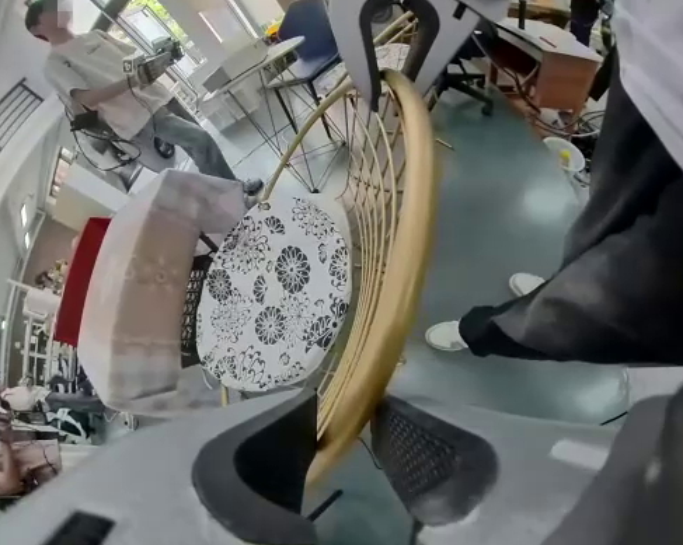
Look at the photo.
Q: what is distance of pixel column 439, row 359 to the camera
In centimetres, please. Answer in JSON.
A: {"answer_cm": 68.5}
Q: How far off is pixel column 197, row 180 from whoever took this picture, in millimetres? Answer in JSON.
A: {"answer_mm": 525}
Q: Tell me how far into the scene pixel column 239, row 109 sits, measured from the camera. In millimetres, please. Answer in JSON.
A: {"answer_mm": 2015}
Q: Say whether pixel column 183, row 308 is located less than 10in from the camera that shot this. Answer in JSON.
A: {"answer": false}
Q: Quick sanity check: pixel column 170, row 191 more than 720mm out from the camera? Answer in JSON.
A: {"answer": false}
